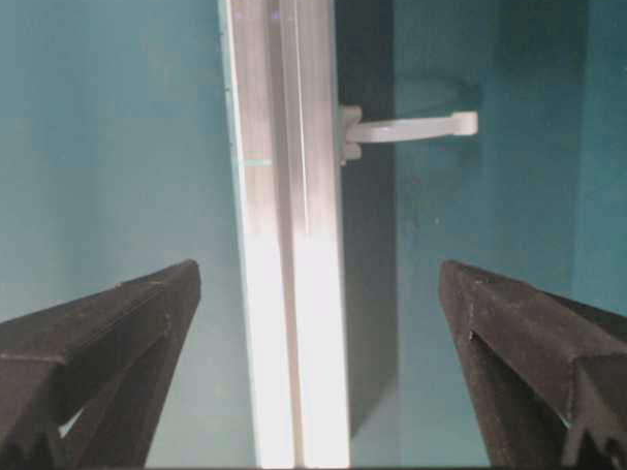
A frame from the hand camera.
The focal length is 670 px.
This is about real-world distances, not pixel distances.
(1) Distance of the spot at pixel (105,146) relative to the spot at pixel (138,20)?
Solution: The distance is about 1.9 in.
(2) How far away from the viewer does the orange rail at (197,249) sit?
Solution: This photo doesn't show any orange rail.
